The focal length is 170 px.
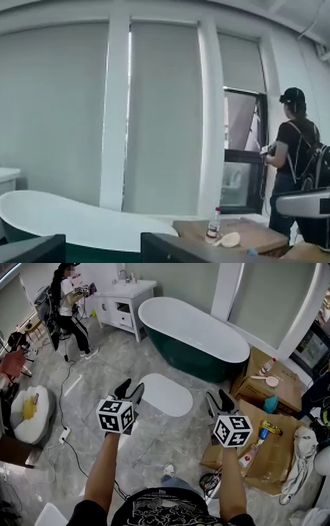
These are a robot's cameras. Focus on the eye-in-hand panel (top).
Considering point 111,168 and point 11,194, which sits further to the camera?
point 111,168

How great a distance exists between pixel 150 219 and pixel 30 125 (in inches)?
59.46

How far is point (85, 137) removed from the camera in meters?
1.525

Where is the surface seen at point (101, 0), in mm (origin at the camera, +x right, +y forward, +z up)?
(-574, 1589, 1470)

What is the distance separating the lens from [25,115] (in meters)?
1.396

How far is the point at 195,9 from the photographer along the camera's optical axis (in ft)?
5.936

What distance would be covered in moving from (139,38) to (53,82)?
1048 mm

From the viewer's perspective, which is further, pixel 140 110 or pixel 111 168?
pixel 140 110

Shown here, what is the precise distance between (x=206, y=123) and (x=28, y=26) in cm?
234.0

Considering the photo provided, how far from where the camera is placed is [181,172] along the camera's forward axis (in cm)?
174.2

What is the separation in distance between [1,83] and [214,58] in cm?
235.0

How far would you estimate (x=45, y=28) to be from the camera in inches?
61.67

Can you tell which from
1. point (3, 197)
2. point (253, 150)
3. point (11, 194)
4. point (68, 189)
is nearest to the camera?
point (3, 197)

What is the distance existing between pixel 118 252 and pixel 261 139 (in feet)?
6.776

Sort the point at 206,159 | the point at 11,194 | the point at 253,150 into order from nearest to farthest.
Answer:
the point at 11,194 → the point at 206,159 → the point at 253,150

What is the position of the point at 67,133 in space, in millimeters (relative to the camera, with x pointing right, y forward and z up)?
(-937, 1486, 0)

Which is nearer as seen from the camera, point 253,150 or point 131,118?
point 131,118

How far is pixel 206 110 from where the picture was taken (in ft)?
5.989

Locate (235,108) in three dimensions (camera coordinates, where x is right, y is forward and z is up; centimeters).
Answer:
(84.3, 214.1, 28.0)

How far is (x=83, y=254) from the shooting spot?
2.208 feet

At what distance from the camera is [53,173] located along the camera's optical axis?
140.0cm

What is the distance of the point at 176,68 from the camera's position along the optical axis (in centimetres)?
186.3

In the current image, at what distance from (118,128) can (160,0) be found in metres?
1.496
